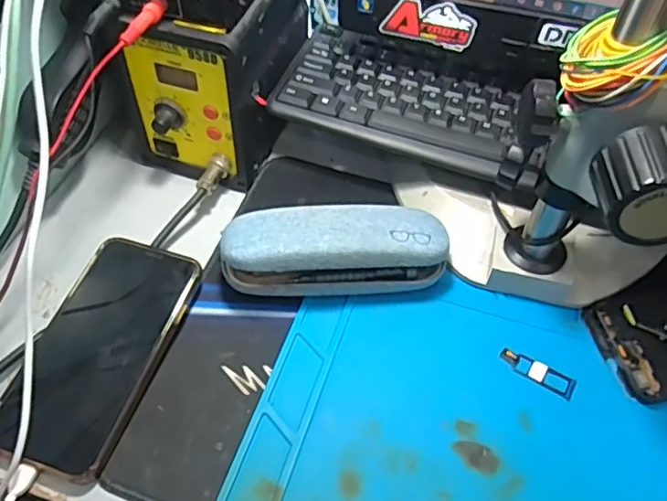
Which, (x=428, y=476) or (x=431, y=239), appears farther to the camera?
(x=431, y=239)

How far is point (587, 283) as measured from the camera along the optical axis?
41.7 centimetres

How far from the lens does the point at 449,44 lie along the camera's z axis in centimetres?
44.5

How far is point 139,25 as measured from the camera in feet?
1.205

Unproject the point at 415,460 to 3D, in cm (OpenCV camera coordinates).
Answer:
(4.9, 12.7, 35.2)

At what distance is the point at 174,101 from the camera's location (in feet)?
1.436

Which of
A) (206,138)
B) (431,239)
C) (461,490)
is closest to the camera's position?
(461,490)

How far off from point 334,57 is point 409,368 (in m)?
0.272

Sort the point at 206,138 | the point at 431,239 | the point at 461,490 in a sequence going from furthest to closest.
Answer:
the point at 206,138
the point at 431,239
the point at 461,490

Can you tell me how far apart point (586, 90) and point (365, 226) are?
0.165m

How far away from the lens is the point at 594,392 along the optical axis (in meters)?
0.380

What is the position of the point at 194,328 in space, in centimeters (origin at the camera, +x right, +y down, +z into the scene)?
(-9.7, 5.5, 40.7)

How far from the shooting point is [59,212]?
0.470 meters

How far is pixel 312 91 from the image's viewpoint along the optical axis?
46.9 cm

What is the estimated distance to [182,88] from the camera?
16.94 inches

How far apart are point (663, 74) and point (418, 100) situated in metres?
0.218

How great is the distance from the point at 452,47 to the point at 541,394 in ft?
0.860

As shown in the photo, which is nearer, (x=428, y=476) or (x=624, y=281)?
(x=428, y=476)

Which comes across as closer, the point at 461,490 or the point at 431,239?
the point at 461,490

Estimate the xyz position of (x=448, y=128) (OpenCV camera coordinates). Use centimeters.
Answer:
(8.9, -9.5, 45.2)

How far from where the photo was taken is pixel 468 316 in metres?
0.413

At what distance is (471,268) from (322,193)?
0.460 ft

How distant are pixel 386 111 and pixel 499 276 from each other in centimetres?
15.5
